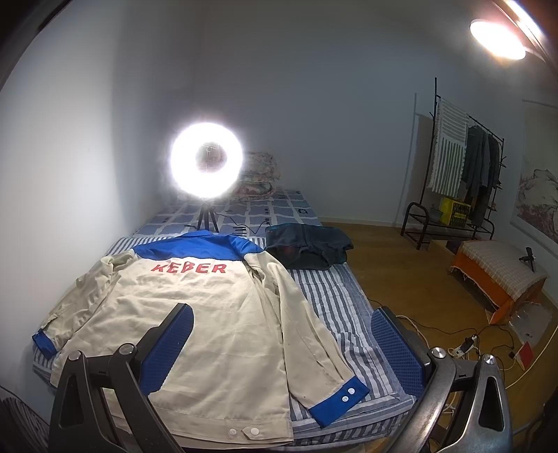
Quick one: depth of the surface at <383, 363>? That's 0.42 m.
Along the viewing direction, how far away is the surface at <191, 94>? Estimated at 1.48 m.
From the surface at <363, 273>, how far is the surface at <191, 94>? I'd say 2.08 m.
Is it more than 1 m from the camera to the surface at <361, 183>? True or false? true
